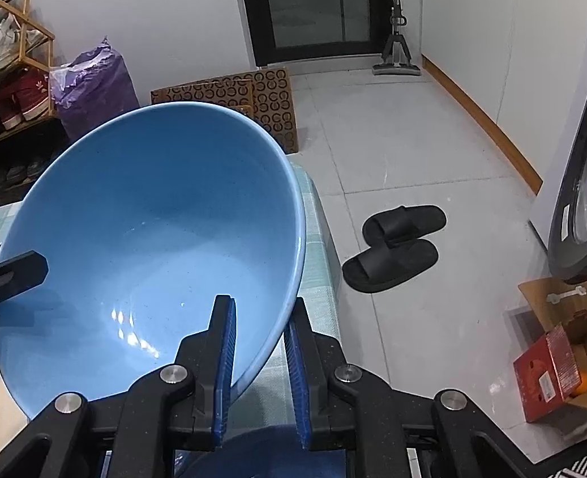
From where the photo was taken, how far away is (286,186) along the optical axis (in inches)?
5.38

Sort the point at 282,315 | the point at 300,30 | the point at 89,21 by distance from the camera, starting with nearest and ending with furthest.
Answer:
the point at 282,315
the point at 89,21
the point at 300,30

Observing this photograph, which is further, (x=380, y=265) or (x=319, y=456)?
(x=380, y=265)

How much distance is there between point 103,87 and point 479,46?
1413 mm

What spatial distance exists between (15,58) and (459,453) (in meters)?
1.204

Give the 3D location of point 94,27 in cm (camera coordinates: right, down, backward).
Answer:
(-65.5, -71.2, -86.6)

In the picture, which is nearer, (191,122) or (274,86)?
(191,122)

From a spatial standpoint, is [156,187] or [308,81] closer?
[156,187]

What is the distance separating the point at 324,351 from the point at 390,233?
2.924 feet

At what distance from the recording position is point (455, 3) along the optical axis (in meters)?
1.170

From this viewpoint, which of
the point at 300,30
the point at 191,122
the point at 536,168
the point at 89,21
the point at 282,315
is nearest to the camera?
the point at 282,315

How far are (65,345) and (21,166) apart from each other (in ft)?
4.135

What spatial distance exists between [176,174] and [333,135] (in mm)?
1244

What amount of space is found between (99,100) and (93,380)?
94.7 centimetres

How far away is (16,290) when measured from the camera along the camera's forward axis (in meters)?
0.130

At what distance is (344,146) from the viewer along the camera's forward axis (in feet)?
4.262

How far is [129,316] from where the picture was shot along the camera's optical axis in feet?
0.617

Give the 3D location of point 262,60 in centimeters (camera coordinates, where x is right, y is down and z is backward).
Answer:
(-15.2, -96.0, -170.2)

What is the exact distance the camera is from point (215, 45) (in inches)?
40.26

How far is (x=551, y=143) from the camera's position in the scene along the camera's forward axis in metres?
0.874

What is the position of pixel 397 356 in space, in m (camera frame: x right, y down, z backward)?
(0.247, 0.276, -0.762)

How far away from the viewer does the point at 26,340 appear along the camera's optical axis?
131mm

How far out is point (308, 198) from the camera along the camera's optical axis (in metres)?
0.477
